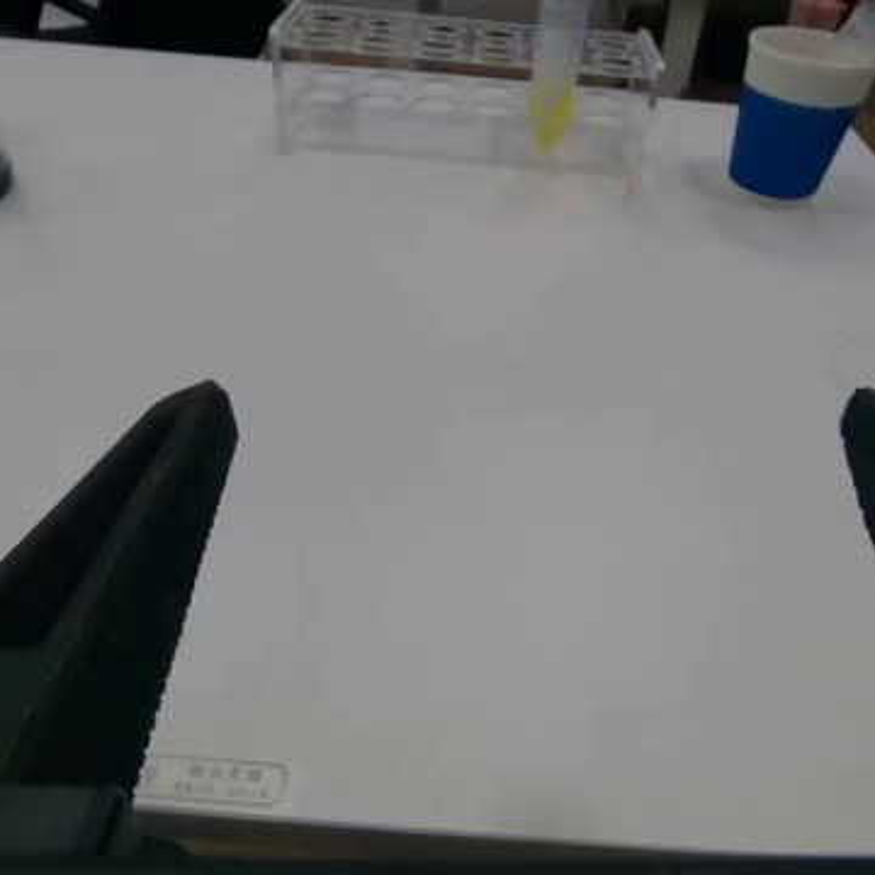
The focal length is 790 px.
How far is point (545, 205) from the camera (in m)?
0.487
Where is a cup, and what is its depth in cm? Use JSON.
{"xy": [813, 71], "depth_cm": 44.0}
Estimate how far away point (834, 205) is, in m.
0.511
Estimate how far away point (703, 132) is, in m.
0.595
